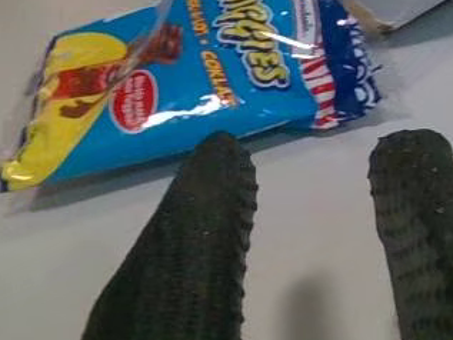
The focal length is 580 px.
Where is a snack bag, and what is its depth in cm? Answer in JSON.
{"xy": [252, 49], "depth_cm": 21.8}
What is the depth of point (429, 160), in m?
0.08
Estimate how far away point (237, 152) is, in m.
0.09
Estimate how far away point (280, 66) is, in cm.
21.3
